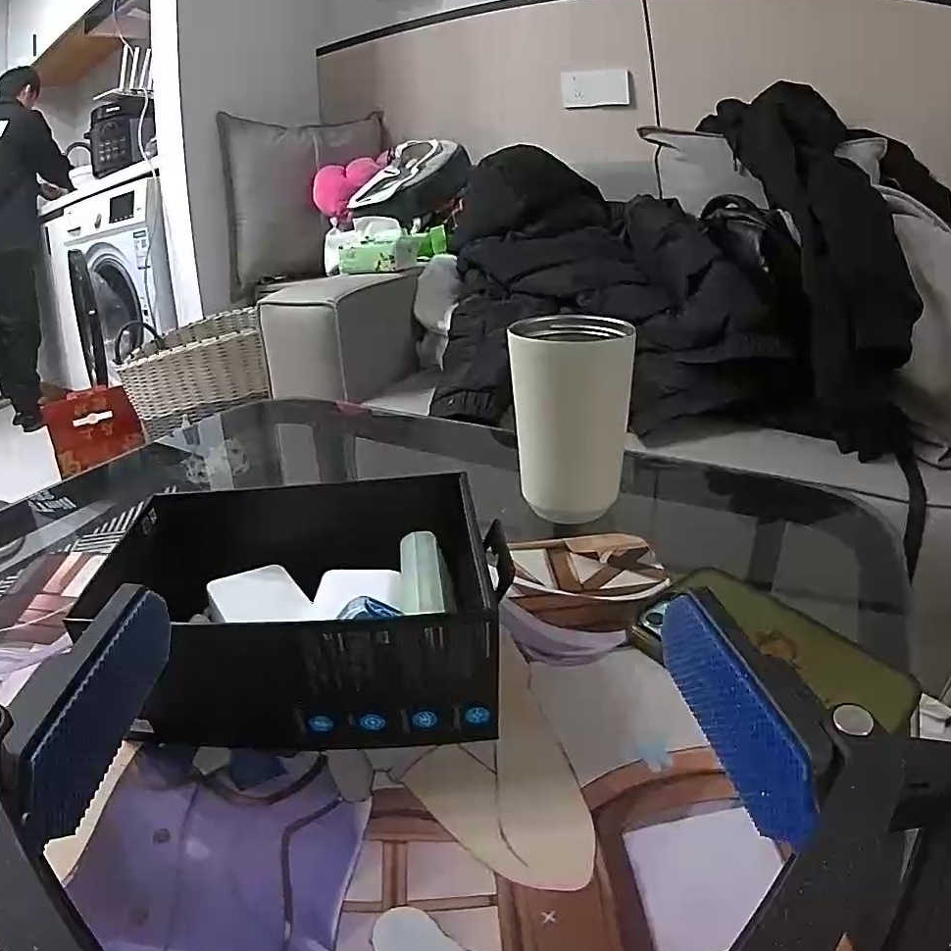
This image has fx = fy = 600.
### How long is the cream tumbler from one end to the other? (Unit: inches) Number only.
5.6

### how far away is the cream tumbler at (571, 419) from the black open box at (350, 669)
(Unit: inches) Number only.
8.4

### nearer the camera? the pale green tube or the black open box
black open box

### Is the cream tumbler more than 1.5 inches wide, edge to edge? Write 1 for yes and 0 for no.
1

